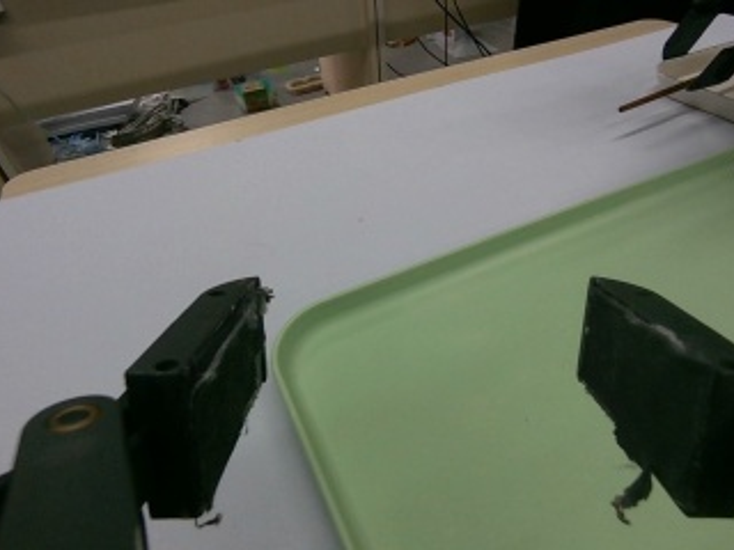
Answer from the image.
What distance separates the spot at pixel (549, 450) from the camera? Use inches.
Answer: 7.5 inches.
Nearer to camera: the spot at pixel (69, 239), or the spot at pixel (459, 505)?
Answer: The spot at pixel (459, 505).
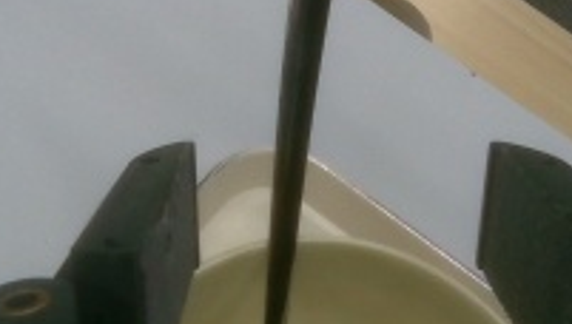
What distance separates the spot at pixel (379, 4) from the camera? Use inches.
Answer: 12.9 inches.
Nearer to camera: the spot at pixel (562, 4), or the spot at pixel (379, 169)?
Answer: The spot at pixel (379, 169).
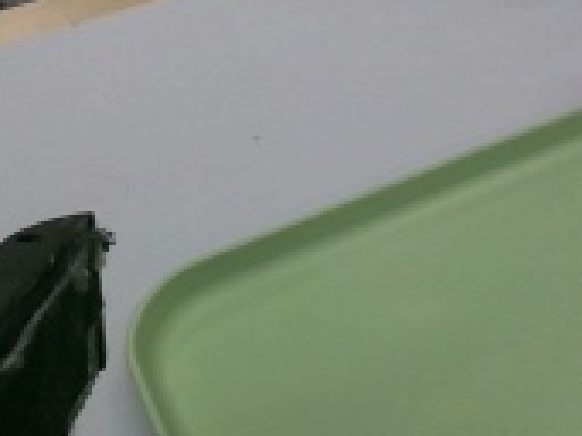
What distance separates the spot at pixel (127, 413) from the camera? Use inches.
Answer: 8.7 inches.
Nearer to camera: the spot at pixel (277, 199), or the spot at pixel (297, 294)?
Answer: The spot at pixel (297, 294).
